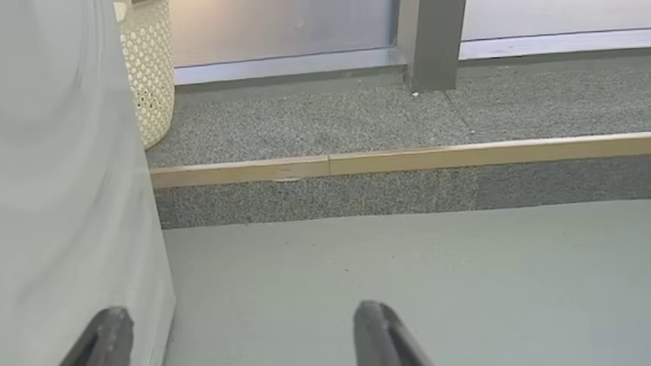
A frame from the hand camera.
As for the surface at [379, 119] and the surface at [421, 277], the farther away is the surface at [379, 119].
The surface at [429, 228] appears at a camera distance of 103.9 centimeters.
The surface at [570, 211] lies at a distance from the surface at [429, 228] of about 25.7 centimeters.
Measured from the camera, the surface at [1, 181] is 34.0 centimeters away.
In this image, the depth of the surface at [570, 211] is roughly 108.1 centimeters.
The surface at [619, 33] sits 124.3 centimeters from the camera.
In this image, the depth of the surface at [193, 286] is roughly 89.1 centimeters.
